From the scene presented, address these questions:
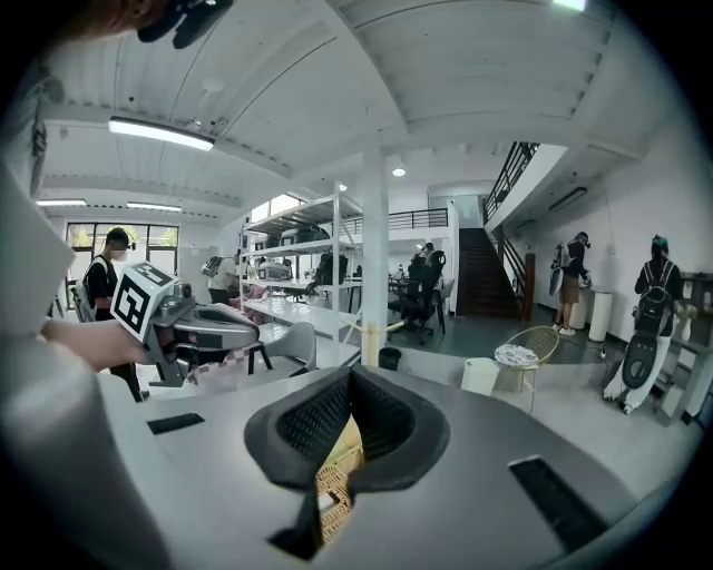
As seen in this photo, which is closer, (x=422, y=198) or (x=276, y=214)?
(x=276, y=214)

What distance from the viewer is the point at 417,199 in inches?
256.08

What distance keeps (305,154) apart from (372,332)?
8.930 feet

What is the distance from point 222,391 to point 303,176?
294.5cm

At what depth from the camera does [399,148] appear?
165.1 centimetres

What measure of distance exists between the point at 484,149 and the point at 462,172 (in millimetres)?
1207

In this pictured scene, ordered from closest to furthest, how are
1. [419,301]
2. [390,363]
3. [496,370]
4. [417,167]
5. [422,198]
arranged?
[496,370] < [390,363] < [419,301] < [417,167] < [422,198]

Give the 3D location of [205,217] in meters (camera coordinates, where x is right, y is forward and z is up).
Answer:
(-4.553, 4.007, 1.967)

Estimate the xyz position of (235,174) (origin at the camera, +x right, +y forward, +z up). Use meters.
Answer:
(-2.092, 2.326, 1.907)

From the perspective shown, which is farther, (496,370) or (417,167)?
(417,167)

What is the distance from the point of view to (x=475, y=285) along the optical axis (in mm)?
3307

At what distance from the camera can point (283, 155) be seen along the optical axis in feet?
6.751

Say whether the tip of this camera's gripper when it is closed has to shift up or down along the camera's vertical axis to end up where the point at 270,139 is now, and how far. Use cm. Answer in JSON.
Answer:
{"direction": "up", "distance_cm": 190.8}

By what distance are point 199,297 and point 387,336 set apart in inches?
206.75

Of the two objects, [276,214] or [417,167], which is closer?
[276,214]

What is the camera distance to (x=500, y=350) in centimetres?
116.2

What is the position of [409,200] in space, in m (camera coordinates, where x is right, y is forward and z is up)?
(2.410, 6.656, 3.473)

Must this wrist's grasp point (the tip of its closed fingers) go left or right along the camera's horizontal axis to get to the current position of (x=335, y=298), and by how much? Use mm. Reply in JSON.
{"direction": "left", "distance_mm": 151}

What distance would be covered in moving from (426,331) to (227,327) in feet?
7.935

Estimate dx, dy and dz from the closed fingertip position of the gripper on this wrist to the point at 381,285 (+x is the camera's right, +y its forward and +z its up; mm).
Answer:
(304, 1655, 9)

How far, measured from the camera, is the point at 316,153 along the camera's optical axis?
2079mm

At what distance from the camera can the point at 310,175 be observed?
7.532ft

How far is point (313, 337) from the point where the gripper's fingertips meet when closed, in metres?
1.044

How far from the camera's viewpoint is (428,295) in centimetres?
189.4

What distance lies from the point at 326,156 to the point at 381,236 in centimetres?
144.7

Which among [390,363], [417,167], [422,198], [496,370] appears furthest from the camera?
[422,198]

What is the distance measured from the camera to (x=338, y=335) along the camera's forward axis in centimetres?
152.2
